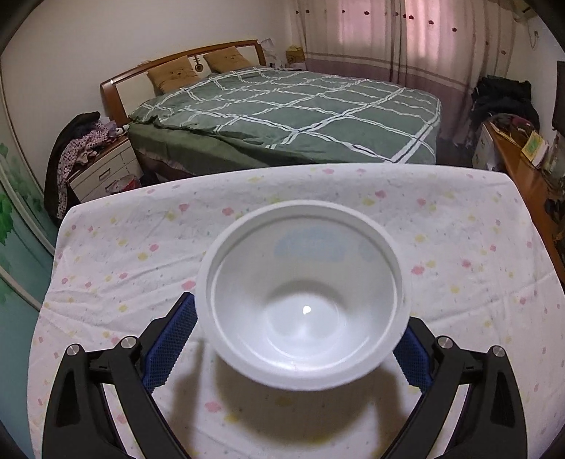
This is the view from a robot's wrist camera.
depth of the green quilted bed at pixel (285, 115)
(in centimeters) A rough figure will do. Write numbers in words.
Answer: ninety centimetres
Who's closer to the camera, the cluttered nightstand at pixel (103, 165) or the white plastic bowl at pixel (304, 297)?
Answer: the white plastic bowl
Compared with the point at (392, 401), is the flowered cloth at pixel (121, 249) closer to the camera? True or false?
Answer: false
what depth is the point at (216, 160) at
(in centimeters) A rough figure will do. Write numbers in words.
Answer: eighty-three centimetres
If you measured straight from the white plastic bowl at pixel (304, 297) to the point at (216, 160) with a ruler, what would you get? (in centimeters) A rough figure will do. Write numbers in words.
Answer: eighty-two centimetres
Is distance camera to the point at (107, 330) smaller than 5 centimetres? True or false?
Answer: false
